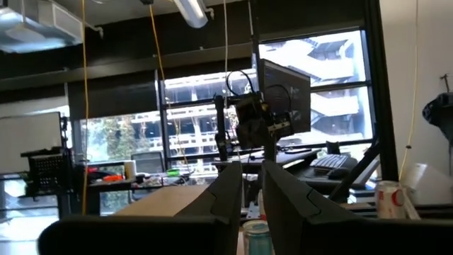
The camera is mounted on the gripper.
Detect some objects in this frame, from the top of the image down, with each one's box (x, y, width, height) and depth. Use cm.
1. whiteboard: [0, 112, 62, 62]; 320.9 cm
2. black office chair: [131, 152, 34, 49]; 343.4 cm
3. black keyboard: [310, 154, 47, 20]; 112.2 cm
4. black computer mouse: [327, 168, 23, 12]; 99.4 cm
5. orange object: [103, 175, 20, 6]; 242.3 cm
6. white and red can: [375, 181, 31, 38]; 59.9 cm
7. teal can: [243, 220, 30, 35]; 37.2 cm

